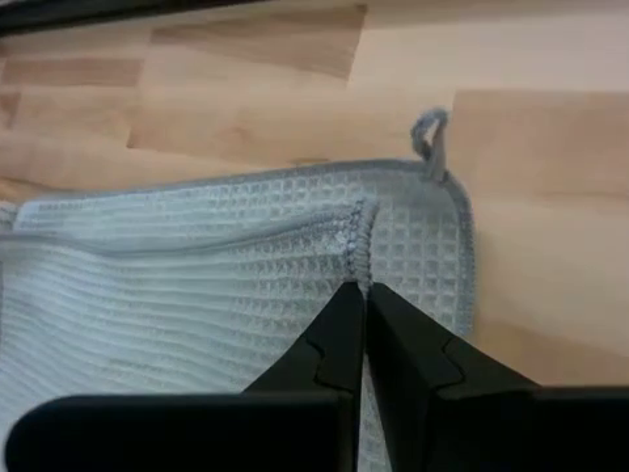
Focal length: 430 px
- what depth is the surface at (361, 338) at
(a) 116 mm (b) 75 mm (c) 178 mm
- (b)
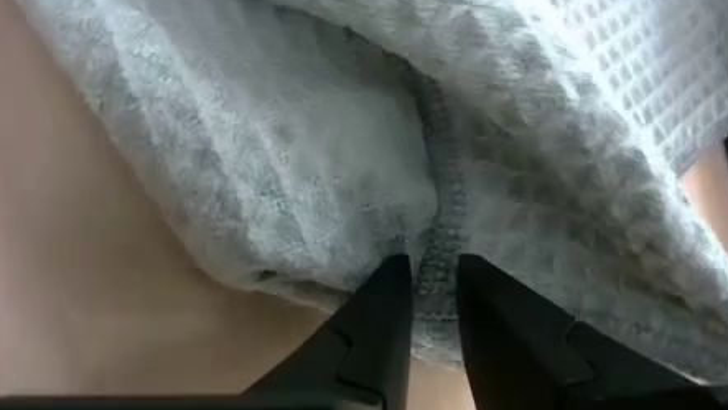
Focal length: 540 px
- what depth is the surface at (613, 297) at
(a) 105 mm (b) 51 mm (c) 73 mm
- (a)
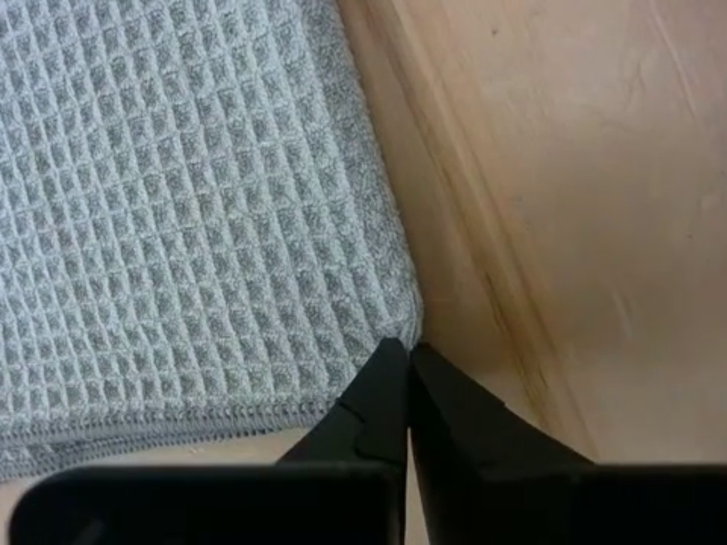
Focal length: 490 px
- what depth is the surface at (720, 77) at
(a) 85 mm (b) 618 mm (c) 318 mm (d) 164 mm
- (a)
